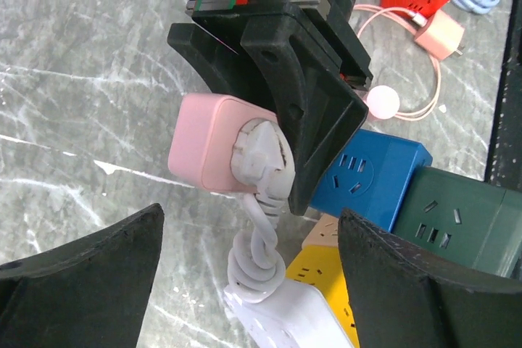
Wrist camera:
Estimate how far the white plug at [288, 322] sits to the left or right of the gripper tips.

0.8 in right.

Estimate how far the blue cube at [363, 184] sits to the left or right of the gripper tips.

2.6 in right.

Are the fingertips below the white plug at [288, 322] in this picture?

No.

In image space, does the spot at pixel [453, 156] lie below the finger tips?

No.

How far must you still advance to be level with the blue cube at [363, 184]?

1.4 in.

